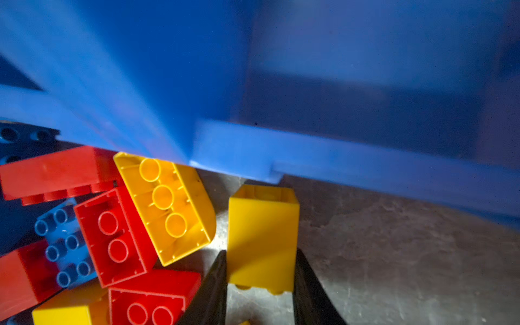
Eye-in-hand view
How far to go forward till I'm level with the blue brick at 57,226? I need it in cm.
2.0 cm
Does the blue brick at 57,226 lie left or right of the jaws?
left
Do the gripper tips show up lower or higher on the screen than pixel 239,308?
higher
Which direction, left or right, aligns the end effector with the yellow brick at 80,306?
left
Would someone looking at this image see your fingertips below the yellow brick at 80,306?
no
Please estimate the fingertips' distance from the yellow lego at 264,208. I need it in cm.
3.3 cm
